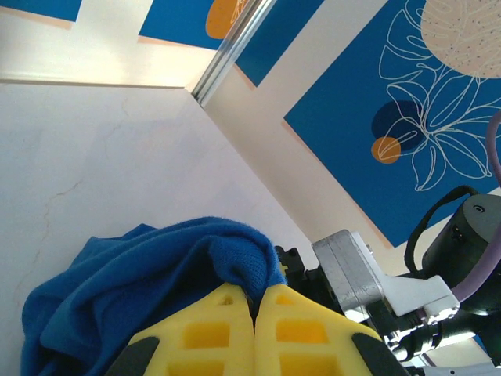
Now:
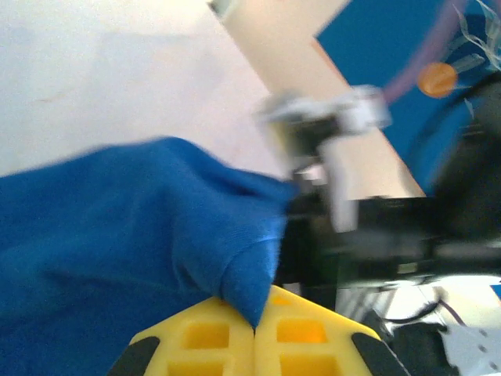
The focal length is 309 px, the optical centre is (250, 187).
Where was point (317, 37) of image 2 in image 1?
[285, 118]
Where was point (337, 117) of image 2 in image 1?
moved
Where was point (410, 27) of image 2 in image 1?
[359, 110]
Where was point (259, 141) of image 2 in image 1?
[242, 210]
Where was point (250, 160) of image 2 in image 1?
hidden
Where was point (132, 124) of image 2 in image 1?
[133, 206]
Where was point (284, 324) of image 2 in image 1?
on the gripper
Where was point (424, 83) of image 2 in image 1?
[376, 152]
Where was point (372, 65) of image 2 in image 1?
[333, 139]
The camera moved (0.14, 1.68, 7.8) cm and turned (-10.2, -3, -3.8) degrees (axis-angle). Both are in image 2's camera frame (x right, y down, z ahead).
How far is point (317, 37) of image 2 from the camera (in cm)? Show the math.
Match in image 1: (285, 118)
Lens distortion: small
Corrected for the turn = (285, 118) rotated by (10.2, 3, 3.8) degrees = (311, 60)
Disparity in y = 60 - 37 = 23 px
Pixels from centre = 60 - 187 = -127 px
Depth = (focal length × move down - pixels from centre × move ahead) / disparity = (309 × 1.68 - (-127) × 7.8) / 23 = (519.12 - (-990.6)) / 23 = 1509.72 / 23 = 65.6 cm
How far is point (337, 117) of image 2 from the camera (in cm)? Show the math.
Match in image 1: it moved, so can't triangulate
Estimated depth ≈ 14.4 cm
